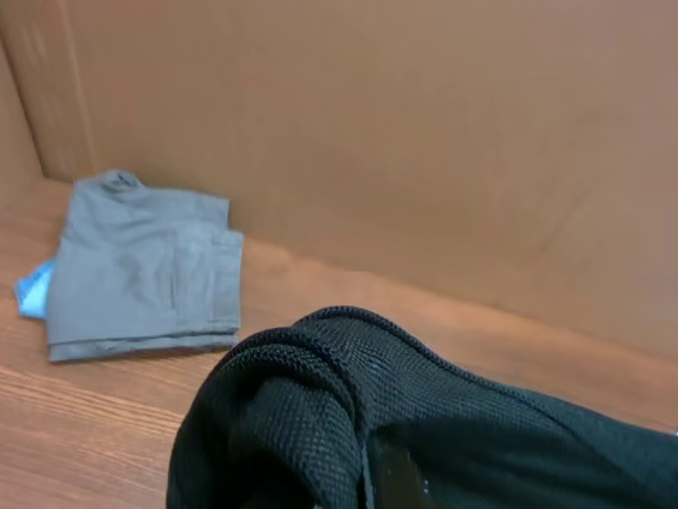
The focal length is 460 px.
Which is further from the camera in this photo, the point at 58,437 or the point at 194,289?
the point at 194,289

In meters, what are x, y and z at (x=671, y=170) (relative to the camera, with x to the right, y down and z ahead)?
(0.516, -0.130, 0.695)

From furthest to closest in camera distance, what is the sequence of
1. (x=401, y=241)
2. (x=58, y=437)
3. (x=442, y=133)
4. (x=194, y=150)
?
(x=401, y=241)
(x=194, y=150)
(x=442, y=133)
(x=58, y=437)

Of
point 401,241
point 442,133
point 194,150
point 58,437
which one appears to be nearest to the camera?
point 58,437

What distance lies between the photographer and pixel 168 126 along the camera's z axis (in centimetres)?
76.2

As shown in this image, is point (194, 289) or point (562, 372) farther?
point (562, 372)

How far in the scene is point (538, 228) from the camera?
2.625 ft

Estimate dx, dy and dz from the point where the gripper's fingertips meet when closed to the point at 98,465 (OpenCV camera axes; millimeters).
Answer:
(-294, 223, 463)

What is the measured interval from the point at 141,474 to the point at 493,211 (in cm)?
65.4

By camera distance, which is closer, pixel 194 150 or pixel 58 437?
pixel 58 437

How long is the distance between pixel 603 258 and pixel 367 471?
90.0 cm

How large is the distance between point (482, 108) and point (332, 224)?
32.8 cm

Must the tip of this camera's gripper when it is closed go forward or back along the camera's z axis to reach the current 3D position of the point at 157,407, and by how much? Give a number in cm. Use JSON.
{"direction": "forward", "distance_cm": 53.3}

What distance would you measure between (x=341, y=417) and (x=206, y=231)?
756mm

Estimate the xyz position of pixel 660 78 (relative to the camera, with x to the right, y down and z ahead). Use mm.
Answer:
(437, -239, 610)

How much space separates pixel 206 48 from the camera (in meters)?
0.665

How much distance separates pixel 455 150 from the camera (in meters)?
0.721

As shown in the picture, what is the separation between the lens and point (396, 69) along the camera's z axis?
650 mm

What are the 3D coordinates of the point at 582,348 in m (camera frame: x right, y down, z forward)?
(0.506, 0.195, 0.938)

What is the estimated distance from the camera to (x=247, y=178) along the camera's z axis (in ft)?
2.665

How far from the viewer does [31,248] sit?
2.502ft

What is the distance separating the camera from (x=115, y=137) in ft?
2.600

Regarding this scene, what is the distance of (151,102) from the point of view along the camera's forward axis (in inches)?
29.00

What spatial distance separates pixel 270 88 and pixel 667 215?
26.74 inches

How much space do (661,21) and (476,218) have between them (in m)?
0.369

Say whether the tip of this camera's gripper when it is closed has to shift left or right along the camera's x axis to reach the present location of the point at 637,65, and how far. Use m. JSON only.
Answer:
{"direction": "right", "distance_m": 0.400}

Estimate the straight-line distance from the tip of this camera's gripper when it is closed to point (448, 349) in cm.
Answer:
78.4
